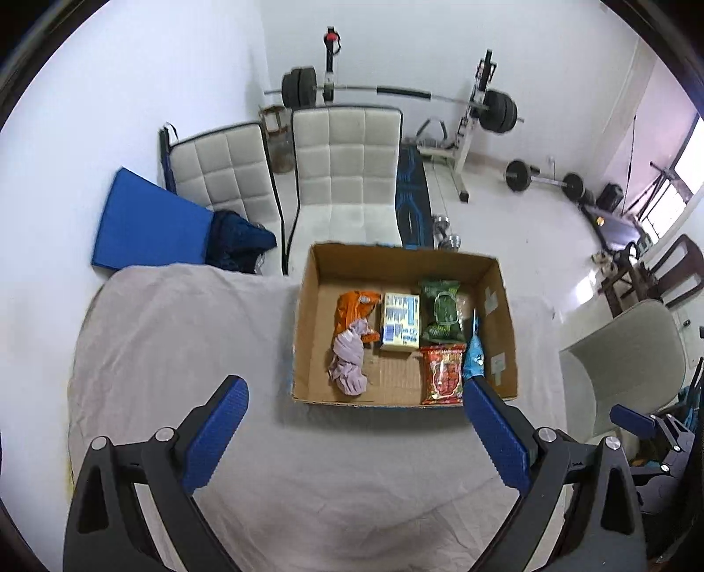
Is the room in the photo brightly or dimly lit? Brightly lit
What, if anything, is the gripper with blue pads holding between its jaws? The gripper is not holding anything between its jaws.
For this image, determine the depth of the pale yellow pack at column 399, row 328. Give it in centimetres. 43.5
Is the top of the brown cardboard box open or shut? Open
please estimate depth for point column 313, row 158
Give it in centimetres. 100.4
